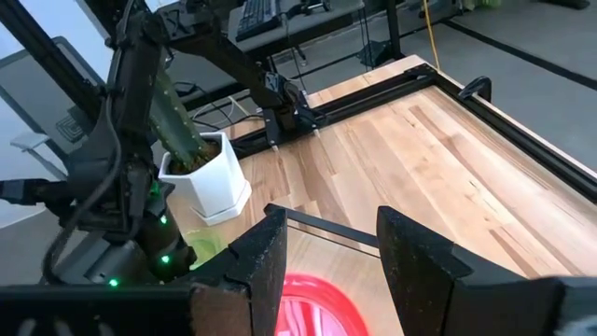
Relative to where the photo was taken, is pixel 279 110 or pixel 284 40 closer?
pixel 279 110

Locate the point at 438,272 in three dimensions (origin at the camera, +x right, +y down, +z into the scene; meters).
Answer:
(0.029, 0.022, 0.064)

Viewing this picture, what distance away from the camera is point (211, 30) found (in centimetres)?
44.9

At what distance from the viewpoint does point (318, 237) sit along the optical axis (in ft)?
1.09

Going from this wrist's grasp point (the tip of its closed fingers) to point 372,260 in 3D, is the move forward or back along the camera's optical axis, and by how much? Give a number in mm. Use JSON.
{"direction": "forward", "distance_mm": 183}

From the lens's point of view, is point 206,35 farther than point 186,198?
No

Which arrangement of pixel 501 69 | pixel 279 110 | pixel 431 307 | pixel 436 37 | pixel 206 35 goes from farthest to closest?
pixel 436 37
pixel 501 69
pixel 279 110
pixel 206 35
pixel 431 307

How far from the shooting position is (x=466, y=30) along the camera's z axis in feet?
9.39

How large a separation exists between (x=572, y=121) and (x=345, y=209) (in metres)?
1.86

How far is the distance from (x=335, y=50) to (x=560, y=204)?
10.566ft

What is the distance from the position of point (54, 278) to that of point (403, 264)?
334 mm

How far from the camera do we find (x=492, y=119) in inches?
22.93

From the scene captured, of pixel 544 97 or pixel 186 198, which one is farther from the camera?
pixel 544 97

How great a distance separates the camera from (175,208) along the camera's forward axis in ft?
2.27

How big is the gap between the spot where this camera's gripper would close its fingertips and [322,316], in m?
0.19

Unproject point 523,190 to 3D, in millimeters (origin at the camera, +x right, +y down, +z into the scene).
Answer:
(338, 34, 460)

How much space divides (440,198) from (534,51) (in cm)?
252.0

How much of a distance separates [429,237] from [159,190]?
36.0 centimetres

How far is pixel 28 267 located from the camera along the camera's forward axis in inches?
87.34

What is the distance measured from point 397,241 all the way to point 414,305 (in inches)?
0.66

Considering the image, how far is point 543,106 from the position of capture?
1.83 m

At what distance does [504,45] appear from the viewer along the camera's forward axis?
2466 mm

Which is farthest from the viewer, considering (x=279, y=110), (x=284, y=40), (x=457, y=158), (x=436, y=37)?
(x=436, y=37)

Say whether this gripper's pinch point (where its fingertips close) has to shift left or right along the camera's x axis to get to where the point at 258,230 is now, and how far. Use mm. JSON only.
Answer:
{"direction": "left", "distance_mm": 23}

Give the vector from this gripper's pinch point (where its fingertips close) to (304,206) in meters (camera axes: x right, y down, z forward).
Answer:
(-0.009, 0.054, 0.468)

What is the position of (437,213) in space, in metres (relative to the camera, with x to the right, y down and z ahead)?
(0.213, 0.071, 0.478)

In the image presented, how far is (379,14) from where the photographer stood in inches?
140.00
